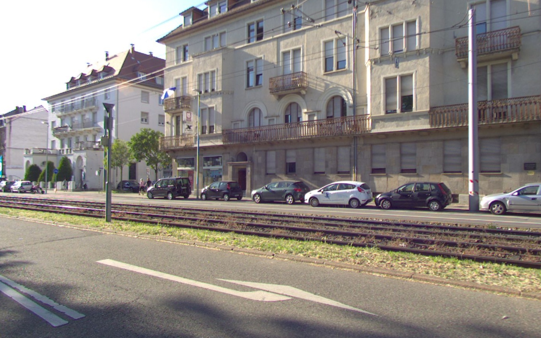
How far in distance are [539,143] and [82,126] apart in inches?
2369

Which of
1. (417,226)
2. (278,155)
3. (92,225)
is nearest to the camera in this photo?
(92,225)

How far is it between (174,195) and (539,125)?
24.6 meters

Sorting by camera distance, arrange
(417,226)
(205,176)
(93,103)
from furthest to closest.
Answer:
(93,103), (205,176), (417,226)

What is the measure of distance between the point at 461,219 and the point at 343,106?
14817mm

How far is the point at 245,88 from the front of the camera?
33282 mm

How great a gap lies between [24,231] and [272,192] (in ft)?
54.9

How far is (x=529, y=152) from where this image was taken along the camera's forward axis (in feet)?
68.1

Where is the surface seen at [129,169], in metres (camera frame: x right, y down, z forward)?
(-21.39, 0.17, 59.67)

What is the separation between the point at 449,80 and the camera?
76.2 feet

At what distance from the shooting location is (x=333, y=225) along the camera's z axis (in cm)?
1203

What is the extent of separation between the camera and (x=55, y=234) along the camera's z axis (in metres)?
9.89

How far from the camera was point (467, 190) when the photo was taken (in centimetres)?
2256

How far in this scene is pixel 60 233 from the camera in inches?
391

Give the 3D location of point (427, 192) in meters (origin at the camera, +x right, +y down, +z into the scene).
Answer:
(7.82, 1.15, 19.65)

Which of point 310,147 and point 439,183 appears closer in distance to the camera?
point 439,183

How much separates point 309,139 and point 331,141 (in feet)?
5.42

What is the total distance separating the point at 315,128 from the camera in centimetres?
2867

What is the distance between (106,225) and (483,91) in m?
21.0

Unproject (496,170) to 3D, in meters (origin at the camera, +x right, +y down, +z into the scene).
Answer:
(12.51, 0.07, 21.86)

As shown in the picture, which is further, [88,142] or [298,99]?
[88,142]

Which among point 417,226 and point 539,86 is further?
point 539,86

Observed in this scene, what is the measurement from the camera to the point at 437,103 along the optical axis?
76.6 ft
